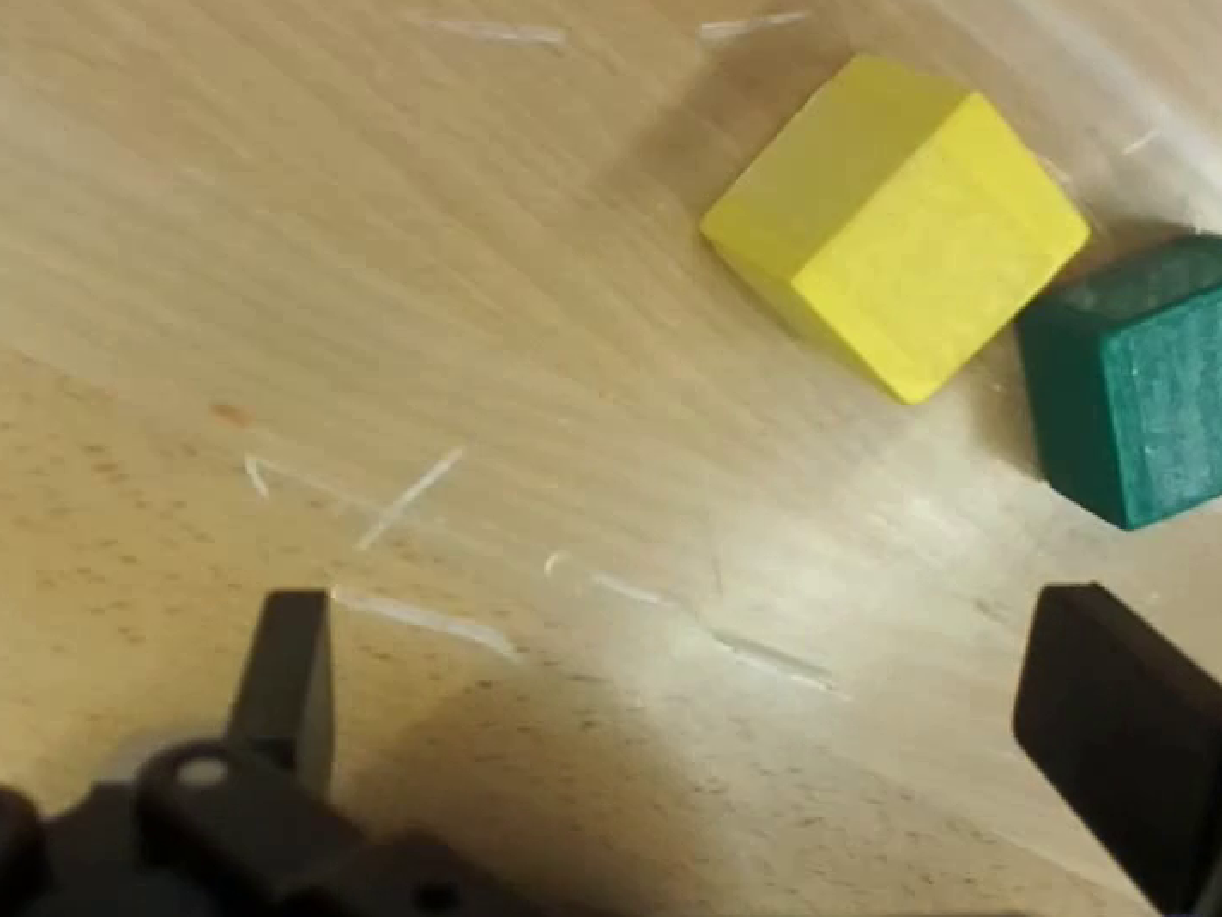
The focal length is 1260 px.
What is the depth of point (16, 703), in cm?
24.7
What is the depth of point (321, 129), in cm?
21.2
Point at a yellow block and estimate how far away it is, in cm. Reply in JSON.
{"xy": [898, 225], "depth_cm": 19.8}
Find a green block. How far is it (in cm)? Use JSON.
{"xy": [1166, 340], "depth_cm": 22.0}
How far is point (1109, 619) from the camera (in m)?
0.145
